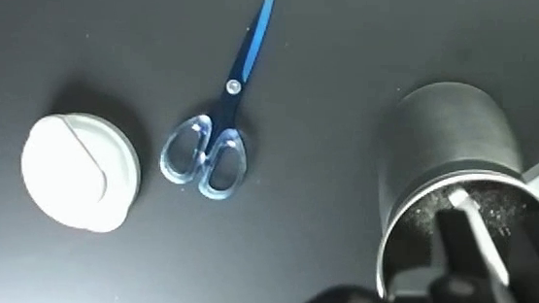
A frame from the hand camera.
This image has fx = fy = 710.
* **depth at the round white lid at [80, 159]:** 21 in
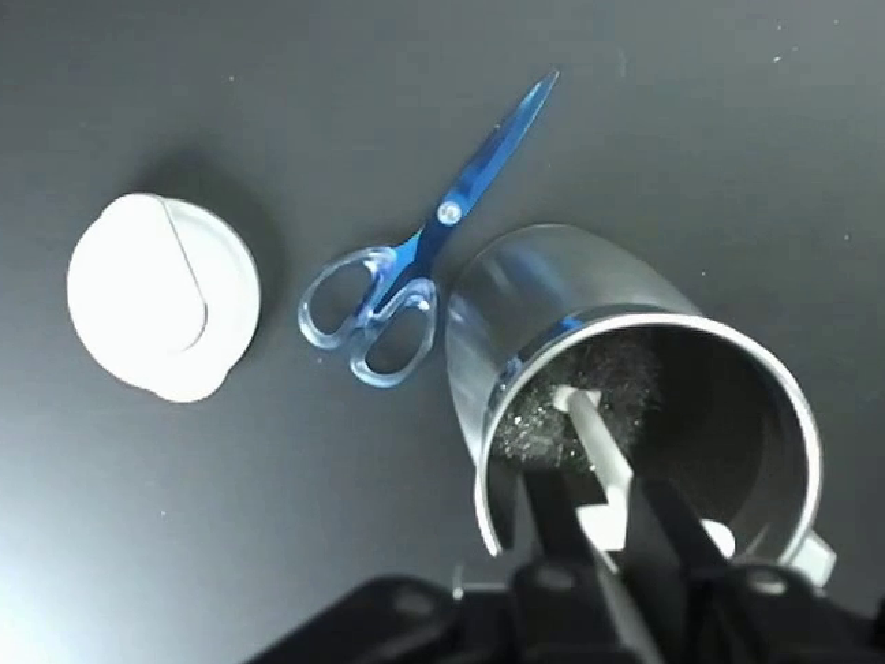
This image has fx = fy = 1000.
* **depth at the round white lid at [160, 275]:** 18 in
